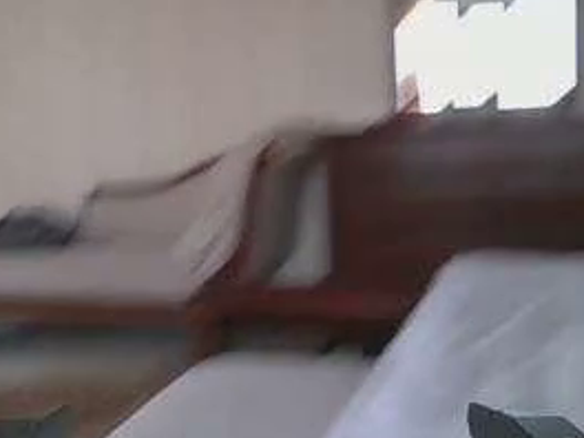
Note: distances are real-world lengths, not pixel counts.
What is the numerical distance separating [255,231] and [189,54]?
109.7 centimetres

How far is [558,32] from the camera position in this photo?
3447mm

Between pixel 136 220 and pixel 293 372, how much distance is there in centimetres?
233.1

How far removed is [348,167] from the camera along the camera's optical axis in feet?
10.720

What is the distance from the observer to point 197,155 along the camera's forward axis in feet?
12.665

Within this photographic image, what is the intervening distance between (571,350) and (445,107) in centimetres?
257.8

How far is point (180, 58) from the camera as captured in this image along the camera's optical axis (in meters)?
3.835

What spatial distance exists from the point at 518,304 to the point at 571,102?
2.344 m

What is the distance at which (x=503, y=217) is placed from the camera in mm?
3153

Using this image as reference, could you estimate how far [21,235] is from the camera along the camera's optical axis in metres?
3.757

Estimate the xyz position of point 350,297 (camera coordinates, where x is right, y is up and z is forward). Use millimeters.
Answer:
(121, -165, 1848)

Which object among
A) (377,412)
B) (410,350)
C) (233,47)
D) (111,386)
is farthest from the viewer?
(233,47)

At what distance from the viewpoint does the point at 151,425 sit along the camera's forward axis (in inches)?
54.21

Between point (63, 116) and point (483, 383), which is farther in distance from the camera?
point (63, 116)

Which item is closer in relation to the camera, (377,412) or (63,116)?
(377,412)

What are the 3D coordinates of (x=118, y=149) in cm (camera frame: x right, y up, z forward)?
(-79.3, 31.8, 394.5)

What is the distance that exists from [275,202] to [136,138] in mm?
1022

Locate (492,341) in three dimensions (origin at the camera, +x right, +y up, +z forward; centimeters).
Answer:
(25.6, -15.8, 114.6)

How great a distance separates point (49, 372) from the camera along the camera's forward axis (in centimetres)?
318.3

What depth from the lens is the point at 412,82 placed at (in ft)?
11.781

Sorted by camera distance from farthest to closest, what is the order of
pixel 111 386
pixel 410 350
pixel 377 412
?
pixel 111 386, pixel 410 350, pixel 377 412

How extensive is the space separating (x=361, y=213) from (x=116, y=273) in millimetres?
948

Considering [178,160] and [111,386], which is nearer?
[111,386]
